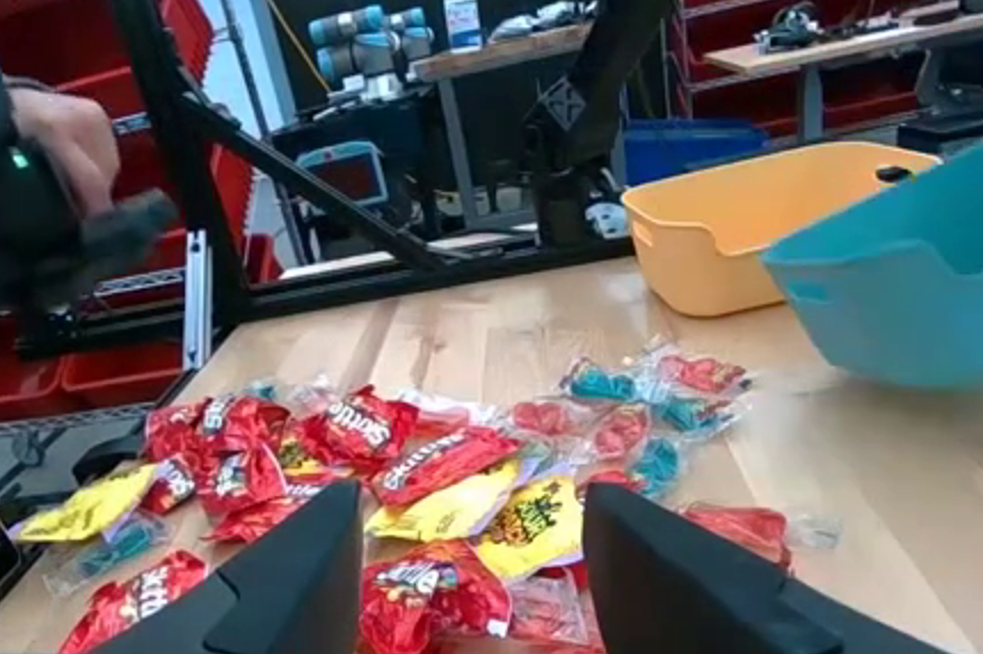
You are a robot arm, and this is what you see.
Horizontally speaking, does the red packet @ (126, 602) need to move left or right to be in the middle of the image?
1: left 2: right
2
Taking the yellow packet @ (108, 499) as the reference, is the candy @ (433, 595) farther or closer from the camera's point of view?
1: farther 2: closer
2
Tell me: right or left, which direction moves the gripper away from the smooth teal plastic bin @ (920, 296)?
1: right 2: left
2
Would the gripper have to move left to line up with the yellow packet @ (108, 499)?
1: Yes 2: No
1
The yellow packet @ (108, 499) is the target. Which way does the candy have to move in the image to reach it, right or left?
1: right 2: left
2
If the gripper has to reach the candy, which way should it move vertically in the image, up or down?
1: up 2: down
2
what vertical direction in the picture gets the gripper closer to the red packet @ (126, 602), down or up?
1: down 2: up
1
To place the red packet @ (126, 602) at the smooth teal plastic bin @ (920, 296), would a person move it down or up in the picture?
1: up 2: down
1
